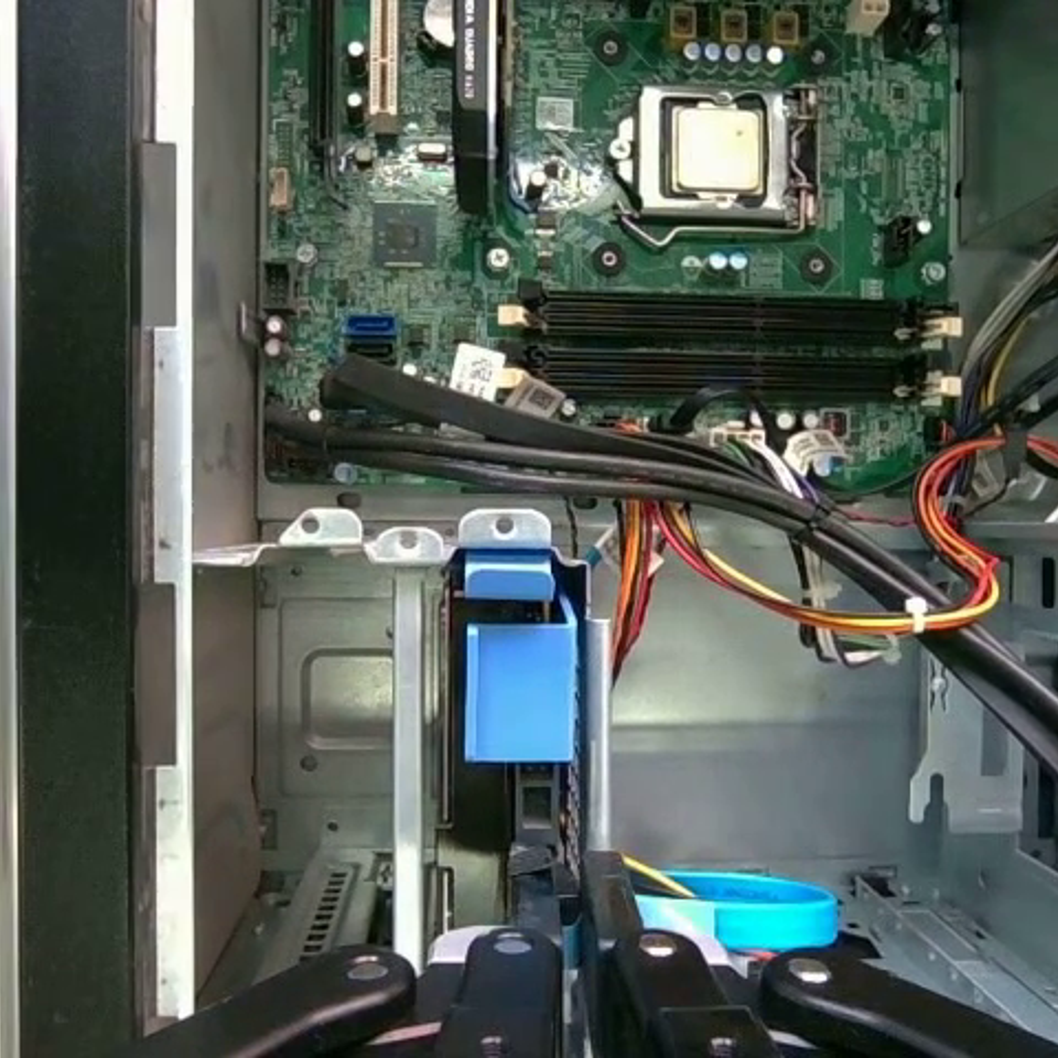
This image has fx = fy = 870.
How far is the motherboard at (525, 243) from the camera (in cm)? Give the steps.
True size ≈ 24.6 cm
Edges: (263, 243), (948, 243)
Size in the image = 948 − 263 = 685 px
Distance = focal length × true size ÷ size in the image = 870 × 24.6 ÷ 685 = 31.2 cm
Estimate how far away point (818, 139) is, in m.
0.31
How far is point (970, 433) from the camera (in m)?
0.30
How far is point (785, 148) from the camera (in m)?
0.31
